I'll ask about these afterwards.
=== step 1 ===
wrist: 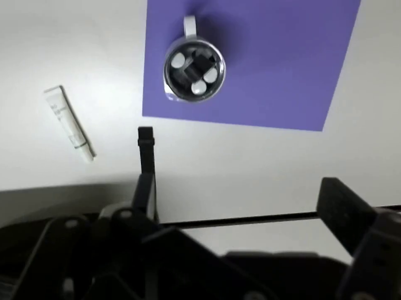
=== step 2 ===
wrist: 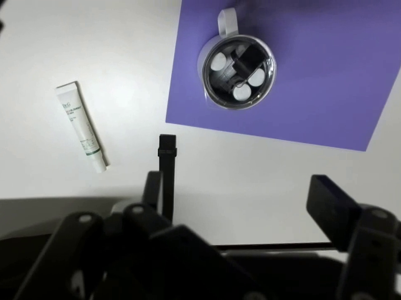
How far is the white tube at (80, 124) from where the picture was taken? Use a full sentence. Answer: By my estimate, the white tube at (80, 124) is 45.0cm from the camera.
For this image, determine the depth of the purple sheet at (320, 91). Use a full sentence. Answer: The range from the camera to the purple sheet at (320, 91) is 47.5cm.
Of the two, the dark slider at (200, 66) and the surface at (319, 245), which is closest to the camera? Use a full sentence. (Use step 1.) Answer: Comparing the dark slider at (200, 66) with the surface at (319, 245), the nearer to the camera is the dark slider at (200, 66).
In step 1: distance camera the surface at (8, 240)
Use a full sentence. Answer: The surface at (8, 240) sits 53.0cm from the camera.
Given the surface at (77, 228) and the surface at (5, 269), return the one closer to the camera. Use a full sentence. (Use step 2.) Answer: Of the surface at (5, 269) and the surface at (77, 228), the one nearer the lens is the surface at (77, 228).
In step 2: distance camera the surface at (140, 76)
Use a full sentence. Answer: The distance from the camera to the surface at (140, 76) is 44.5cm.
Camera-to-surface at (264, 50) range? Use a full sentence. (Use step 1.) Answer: Seen from the camera, the surface at (264, 50) lies at a depth of 50.8cm.
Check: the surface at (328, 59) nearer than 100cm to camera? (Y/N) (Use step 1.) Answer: Y
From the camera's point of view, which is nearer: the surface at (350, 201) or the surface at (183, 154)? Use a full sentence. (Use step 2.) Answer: Of the surface at (350, 201) and the surface at (183, 154), nearest the camera position is the surface at (350, 201).
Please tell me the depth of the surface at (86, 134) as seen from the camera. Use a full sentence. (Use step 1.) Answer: Relative to the camera, the surface at (86, 134) sits at a depth of 54.2cm.
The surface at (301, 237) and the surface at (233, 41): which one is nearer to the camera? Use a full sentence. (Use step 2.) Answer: When the surface at (301, 237) and the surface at (233, 41) are compared by distance to the camera, the closer is the surface at (233, 41).
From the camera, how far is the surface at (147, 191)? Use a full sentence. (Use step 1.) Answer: The surface at (147, 191) appears at a camera distance of 13.4cm.
